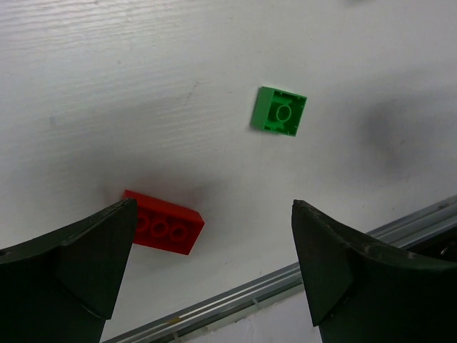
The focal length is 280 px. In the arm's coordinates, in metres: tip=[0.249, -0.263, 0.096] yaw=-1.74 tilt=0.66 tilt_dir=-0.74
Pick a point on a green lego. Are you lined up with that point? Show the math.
Green lego: pixel (278, 111)
Spot straight below the gripper: (176, 163)
Offset right in the image ≈ 0.079 m
Offset up in the image ≈ 0.039 m
Image right, in the arm's axes = (cos(yaw), sin(yaw)) = (cos(-1.74), sin(-1.74)) = (-0.168, -0.986)
Image up, in the arm's axes = (-sin(yaw), cos(yaw)) = (0.986, -0.168)
Move = offset right * image right + offset up * image up = 0.079 * (-0.168, -0.986) + 0.039 * (0.986, -0.168) = (0.025, -0.084) m
New position = tip + move = (0.249, -0.263) + (0.025, -0.084) = (0.274, -0.347) m
Distance to move = sqrt(0.025^2 + (-0.084)^2) = 0.088 m
Lined up (within 0.02 m)? 0.088 >= 0.02, so no
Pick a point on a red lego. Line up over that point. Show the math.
Red lego: pixel (168, 227)
Spot straight below the gripper: (176, 163)
Offset right in the image ≈ -0.014 m
Offset up in the image ≈ -0.044 m
Image right, in the arm's axes = (cos(yaw), sin(yaw)) = (cos(-1.74), sin(-1.74)) = (-0.168, -0.986)
Image up, in the arm's axes = (-sin(yaw), cos(yaw)) = (0.986, -0.168)
Move = offset right * image right + offset up * image up = -0.014 * (-0.168, -0.986) + (-0.044) * (0.986, -0.168) = (-0.041, 0.021) m
New position = tip + move = (0.249, -0.263) + (-0.041, 0.021) = (0.208, -0.242) m
Distance to move = sqrt((-0.041)^2 + 0.021^2) = 0.046 m
Lined up to begin with (within 0.02 m)? 0.046 >= 0.02, so no
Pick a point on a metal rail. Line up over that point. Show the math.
Metal rail: pixel (285, 274)
Spot straight below the gripper: (176, 163)
Offset right in the image ≈ 0.117 m
Offset up in the image ≈ -0.146 m
Image right, in the arm's axes = (cos(yaw), sin(yaw)) = (cos(-1.74), sin(-1.74)) = (-0.168, -0.986)
Image up, in the arm's axes = (-sin(yaw), cos(yaw)) = (0.986, -0.168)
Move = offset right * image right + offset up * image up = 0.117 * (-0.168, -0.986) + (-0.146) * (0.986, -0.168) = (-0.164, -0.091) m
New position = tip + move = (0.249, -0.263) + (-0.164, -0.091) = (0.085, -0.354) m
Distance to move = sqrt((-0.164)^2 + (-0.091)^2) = 0.188 m
Lined up to begin with (within 0.02 m)? 0.188 >= 0.02, so no
